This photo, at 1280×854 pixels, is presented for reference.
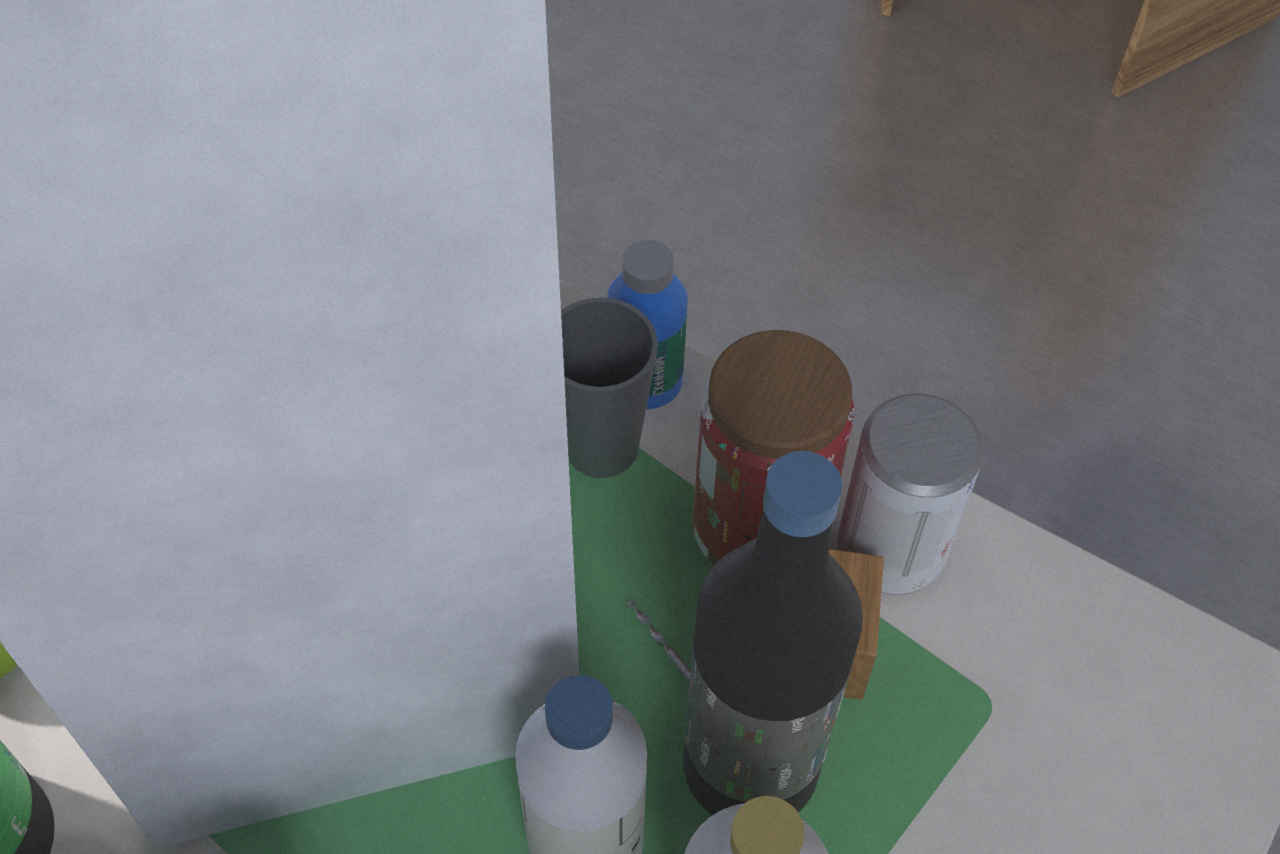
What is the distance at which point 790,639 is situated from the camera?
690 millimetres

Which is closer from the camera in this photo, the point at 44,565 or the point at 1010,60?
the point at 44,565

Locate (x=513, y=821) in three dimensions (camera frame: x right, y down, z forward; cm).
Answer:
(-6.9, 21.4, 86.3)

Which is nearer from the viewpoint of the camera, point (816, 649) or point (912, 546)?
point (816, 649)

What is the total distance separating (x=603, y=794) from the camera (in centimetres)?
72.8

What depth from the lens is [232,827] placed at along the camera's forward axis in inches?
33.75

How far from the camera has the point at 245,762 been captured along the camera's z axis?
794 millimetres

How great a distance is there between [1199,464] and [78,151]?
1892 mm

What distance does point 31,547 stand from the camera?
588mm

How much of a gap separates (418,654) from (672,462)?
287 mm

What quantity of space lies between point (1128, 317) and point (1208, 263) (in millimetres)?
164

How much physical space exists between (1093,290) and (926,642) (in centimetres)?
145.0

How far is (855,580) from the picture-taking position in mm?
876

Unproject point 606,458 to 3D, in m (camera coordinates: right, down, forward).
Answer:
(-0.020, 0.019, 0.958)

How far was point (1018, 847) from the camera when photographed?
0.86m

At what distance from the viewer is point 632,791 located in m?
0.74

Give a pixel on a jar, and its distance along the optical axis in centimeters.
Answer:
[762, 424], 82.3 centimeters

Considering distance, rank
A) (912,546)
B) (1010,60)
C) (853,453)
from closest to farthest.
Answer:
(912,546) → (853,453) → (1010,60)
